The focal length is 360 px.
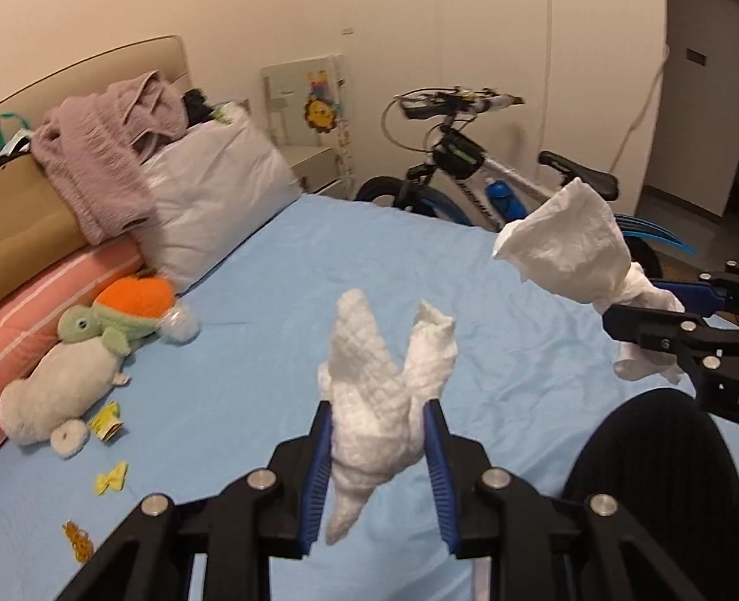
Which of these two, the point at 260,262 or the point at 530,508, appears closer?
the point at 530,508

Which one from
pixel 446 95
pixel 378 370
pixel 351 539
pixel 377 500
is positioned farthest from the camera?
pixel 446 95

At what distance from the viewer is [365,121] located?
56.52 inches

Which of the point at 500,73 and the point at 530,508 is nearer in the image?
the point at 530,508

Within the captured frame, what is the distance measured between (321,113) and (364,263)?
103.7cm

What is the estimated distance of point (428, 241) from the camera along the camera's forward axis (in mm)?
770

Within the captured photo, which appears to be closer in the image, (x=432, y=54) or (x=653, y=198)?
(x=432, y=54)

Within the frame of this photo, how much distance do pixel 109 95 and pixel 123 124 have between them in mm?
115

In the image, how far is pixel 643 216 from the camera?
1889 millimetres

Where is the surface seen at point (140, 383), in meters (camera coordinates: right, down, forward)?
(-0.391, 0.134, 0.511)

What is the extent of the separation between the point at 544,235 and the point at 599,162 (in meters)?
1.237

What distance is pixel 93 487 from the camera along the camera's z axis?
35.7 centimetres

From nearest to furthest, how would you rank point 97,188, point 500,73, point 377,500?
point 377,500 < point 97,188 < point 500,73

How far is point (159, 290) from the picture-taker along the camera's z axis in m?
0.601

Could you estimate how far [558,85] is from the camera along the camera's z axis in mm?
935

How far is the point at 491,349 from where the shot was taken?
52.0cm

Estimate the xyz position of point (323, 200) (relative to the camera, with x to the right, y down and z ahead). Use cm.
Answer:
(-13.0, -28.0, 97.7)

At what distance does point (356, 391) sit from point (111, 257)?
2.294 ft

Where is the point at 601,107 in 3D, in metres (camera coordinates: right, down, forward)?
(0.764, -0.661, 0.890)

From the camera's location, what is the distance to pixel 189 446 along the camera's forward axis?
42.1cm

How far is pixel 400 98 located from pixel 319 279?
44.2 cm

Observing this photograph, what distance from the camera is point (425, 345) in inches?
5.26

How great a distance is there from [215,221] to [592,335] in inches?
30.13
